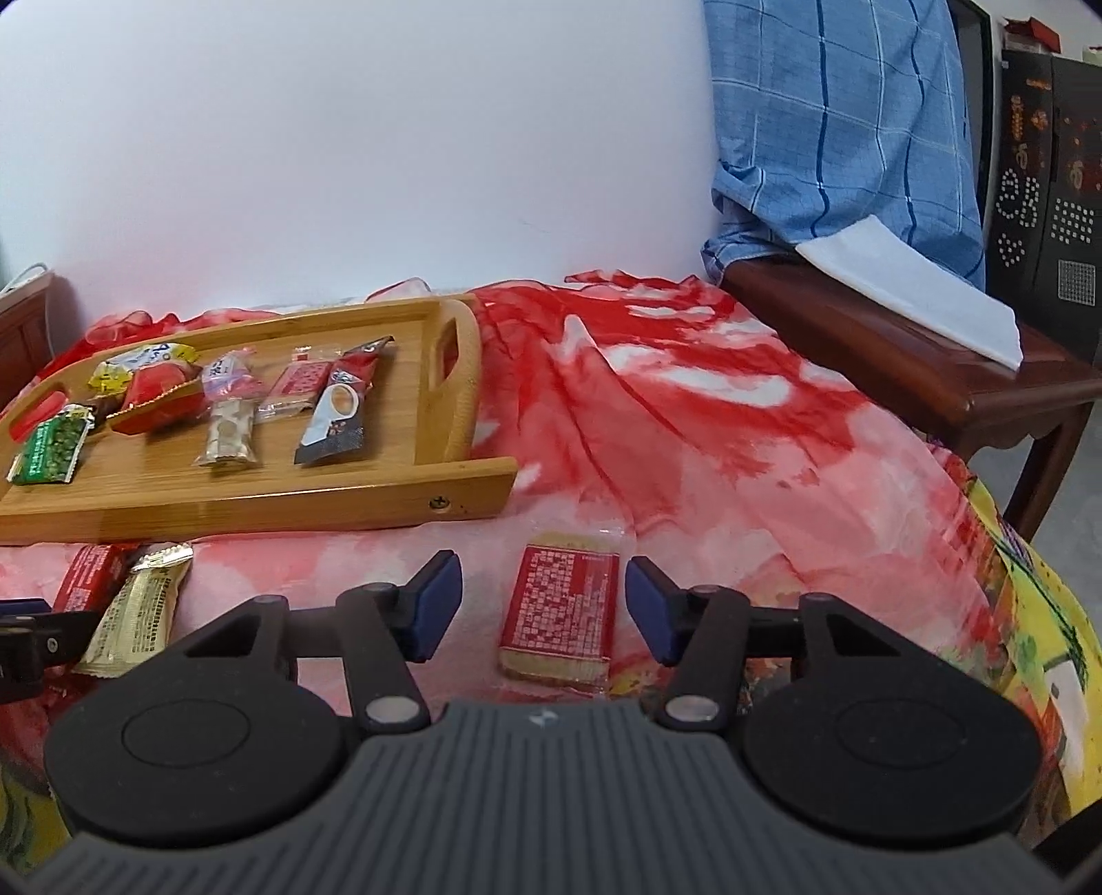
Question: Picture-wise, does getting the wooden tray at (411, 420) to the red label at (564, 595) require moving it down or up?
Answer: down

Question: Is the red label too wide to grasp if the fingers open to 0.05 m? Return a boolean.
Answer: false

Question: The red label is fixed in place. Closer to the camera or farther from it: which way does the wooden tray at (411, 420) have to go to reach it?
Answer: closer

